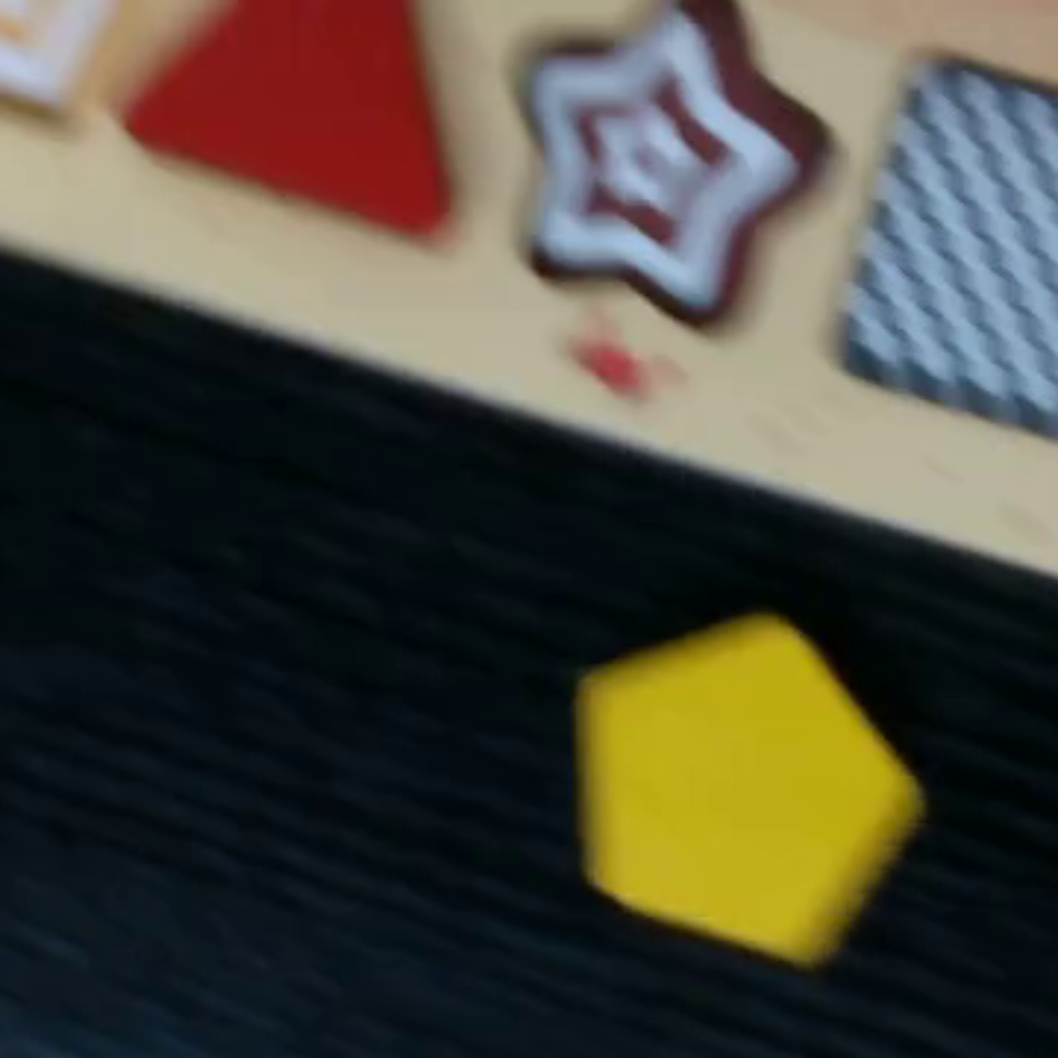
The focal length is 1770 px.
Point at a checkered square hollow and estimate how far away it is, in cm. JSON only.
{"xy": [1035, 248], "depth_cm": 18.8}
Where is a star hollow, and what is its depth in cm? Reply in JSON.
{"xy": [668, 154], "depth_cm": 18.9}
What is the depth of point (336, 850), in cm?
20.4
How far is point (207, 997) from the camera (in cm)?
20.8
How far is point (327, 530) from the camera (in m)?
0.200
